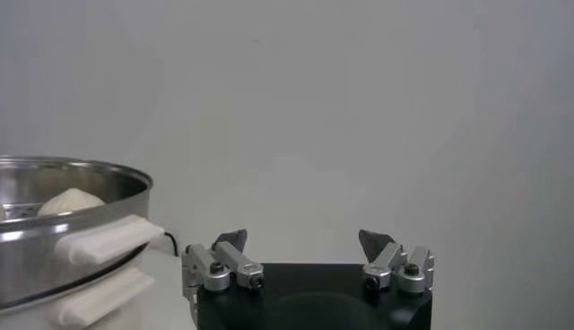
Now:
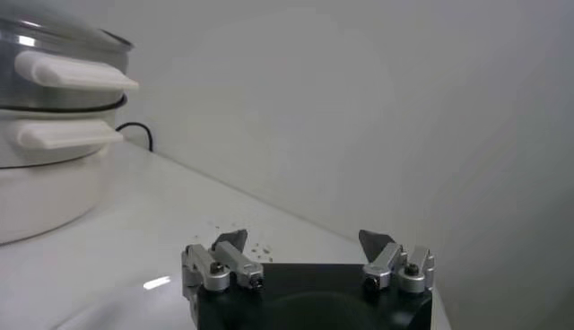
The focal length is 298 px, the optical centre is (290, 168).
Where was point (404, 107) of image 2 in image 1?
[417, 172]
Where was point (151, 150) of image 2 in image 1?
[176, 254]
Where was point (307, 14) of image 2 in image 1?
[303, 104]
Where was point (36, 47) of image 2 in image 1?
[69, 229]
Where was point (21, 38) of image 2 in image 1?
[57, 227]
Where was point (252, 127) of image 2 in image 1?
[271, 216]
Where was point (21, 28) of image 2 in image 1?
[57, 219]
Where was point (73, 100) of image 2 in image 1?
[106, 261]
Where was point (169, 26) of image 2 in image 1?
[177, 137]
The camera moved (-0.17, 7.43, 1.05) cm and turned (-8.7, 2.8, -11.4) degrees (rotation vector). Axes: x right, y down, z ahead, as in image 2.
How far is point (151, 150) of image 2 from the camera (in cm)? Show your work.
In image 1: (176, 254)
Lens distortion: small
Corrected for the turn = (176, 254) rotated by (8.7, -2.8, 11.4) degrees = (152, 183)
Shift in y = 183 - 150 = 33 px
Pixels from centre = 183 - 168 = 15 px
Depth = (focal length * move down - pixels from centre * move ahead) / shift = (298 * 7.43 - 15 * 1.05) / 33 = (2214.14 - 15.75) / 33 = 2198.39 / 33 = 66.6 cm
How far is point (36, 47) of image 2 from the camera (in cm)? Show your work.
In image 1: (69, 229)
Lens distortion: small
Corrected for the turn = (69, 229) rotated by (8.7, -2.8, 11.4) degrees = (44, 137)
Shift in y = 137 - 47 = 90 px
Pixels from centre = 137 - 168 = -31 px
Depth = (focal length * move down - pixels from centre * move ahead) / shift = (298 * 7.43 - (-31) * 1.05) / 90 = (2214.14 - (-32.55)) / 90 = 2246.69 / 90 = 25.0 cm
